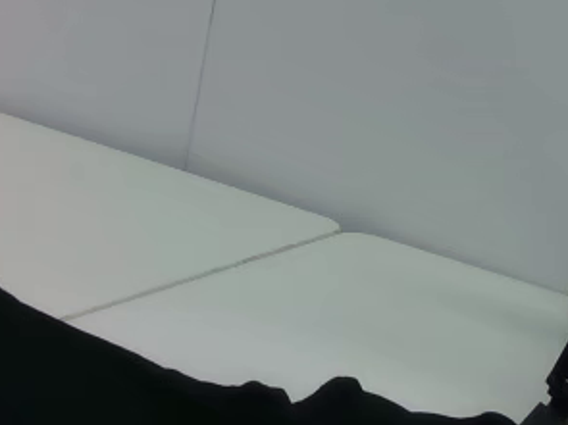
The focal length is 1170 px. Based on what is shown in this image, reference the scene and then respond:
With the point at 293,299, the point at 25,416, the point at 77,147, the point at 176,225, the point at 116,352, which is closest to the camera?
the point at 25,416

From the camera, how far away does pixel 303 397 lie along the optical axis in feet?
2.04

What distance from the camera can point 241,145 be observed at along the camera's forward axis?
102.4 centimetres

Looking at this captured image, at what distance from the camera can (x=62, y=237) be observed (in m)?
0.80

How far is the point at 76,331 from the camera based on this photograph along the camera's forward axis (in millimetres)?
632

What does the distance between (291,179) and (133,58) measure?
0.19 meters

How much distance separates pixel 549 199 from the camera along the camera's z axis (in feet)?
2.95

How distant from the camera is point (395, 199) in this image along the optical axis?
3.155 feet

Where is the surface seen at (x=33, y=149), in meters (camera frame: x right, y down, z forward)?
(-0.216, -0.055, 1.022)

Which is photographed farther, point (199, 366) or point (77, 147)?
point (77, 147)

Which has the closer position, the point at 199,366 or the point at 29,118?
the point at 199,366

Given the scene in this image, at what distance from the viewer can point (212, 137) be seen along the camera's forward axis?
1037mm

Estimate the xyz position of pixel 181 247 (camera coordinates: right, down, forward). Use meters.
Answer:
(-0.072, 0.024, 0.835)

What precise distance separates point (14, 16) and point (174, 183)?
25.5 cm

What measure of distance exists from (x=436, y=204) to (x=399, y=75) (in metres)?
0.11

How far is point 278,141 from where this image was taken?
1.01 m

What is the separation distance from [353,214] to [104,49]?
285 millimetres

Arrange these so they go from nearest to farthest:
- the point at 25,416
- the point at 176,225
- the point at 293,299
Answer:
the point at 25,416 < the point at 293,299 < the point at 176,225

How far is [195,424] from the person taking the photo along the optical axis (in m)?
0.55

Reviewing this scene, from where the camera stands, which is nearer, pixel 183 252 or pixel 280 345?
pixel 280 345

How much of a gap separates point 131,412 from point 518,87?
464 millimetres

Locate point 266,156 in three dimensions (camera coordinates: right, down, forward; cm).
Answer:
(-1.5, -4.8, 101.4)

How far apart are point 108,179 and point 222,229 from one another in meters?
0.13
